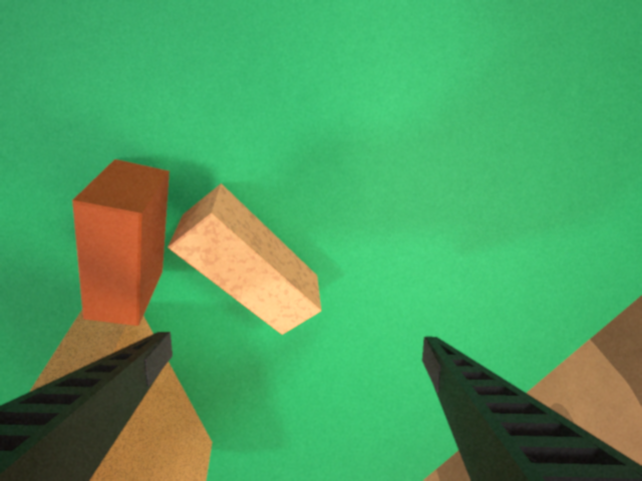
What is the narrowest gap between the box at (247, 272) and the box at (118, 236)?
Around 0.007 m.
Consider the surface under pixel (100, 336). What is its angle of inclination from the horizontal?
Around 90 degrees.
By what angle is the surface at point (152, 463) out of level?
Around 90 degrees.
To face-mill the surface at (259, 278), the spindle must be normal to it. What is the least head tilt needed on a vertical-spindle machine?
Around 0 degrees.
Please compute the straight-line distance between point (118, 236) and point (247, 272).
Around 0.048 m.
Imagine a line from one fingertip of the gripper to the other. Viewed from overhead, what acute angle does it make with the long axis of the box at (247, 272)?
Around 53 degrees.
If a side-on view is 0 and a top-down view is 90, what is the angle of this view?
Around 55 degrees.
